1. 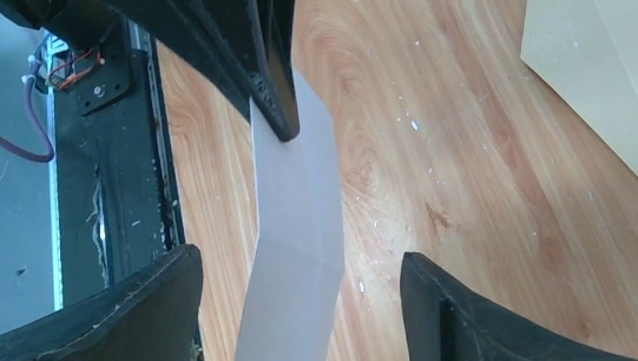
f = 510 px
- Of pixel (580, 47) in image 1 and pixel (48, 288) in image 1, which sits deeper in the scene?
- Pixel (48, 288) in image 1
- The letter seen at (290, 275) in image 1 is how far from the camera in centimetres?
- 17.5 centimetres
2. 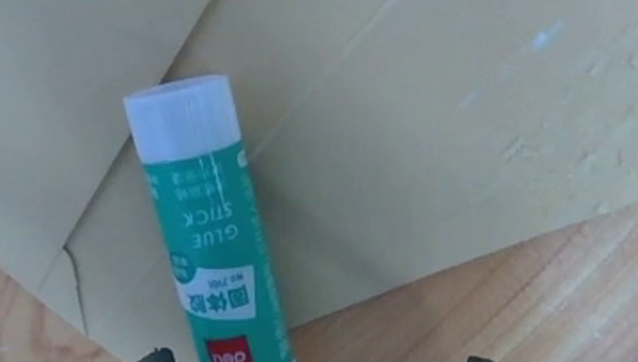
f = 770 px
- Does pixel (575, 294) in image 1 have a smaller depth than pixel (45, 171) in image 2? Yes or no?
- No
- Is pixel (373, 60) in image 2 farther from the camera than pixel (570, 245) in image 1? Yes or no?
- No
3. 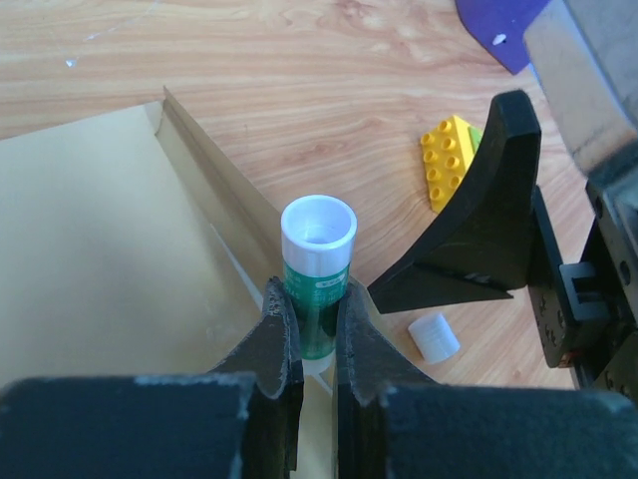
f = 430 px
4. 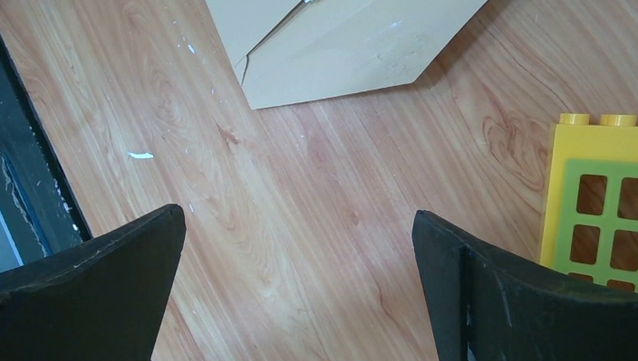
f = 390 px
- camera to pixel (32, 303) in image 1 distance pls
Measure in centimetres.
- 47.3 centimetres
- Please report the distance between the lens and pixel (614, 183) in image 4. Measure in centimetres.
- 16.0 centimetres
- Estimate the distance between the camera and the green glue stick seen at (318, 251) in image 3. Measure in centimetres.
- 10.6 centimetres
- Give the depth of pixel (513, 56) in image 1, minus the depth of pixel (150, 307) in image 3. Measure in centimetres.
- 21.1 centimetres
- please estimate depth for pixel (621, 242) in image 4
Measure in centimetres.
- 16.7 centimetres
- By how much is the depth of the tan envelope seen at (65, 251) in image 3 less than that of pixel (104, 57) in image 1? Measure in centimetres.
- 39.1 centimetres
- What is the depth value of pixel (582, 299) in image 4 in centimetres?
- 6.2 centimetres
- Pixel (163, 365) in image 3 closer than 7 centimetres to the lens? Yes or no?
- No
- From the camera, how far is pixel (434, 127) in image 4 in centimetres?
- 22.1 centimetres
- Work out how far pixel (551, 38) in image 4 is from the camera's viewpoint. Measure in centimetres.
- 18.9 centimetres
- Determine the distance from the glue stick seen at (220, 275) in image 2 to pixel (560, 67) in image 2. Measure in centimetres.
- 7.3 centimetres
